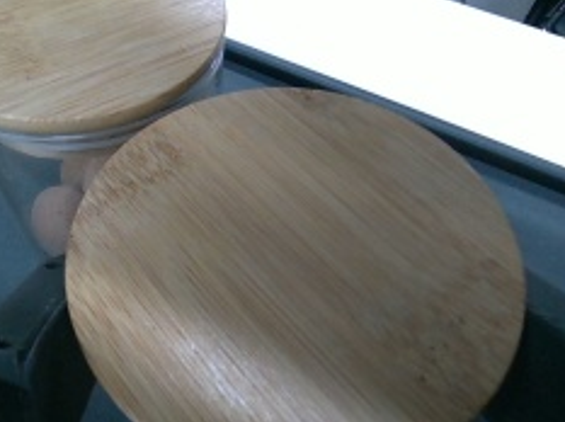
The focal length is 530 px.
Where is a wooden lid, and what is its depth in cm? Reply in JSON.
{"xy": [297, 277], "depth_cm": 6.2}
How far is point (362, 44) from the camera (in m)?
0.26
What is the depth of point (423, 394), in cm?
5.5
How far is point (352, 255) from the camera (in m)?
0.06
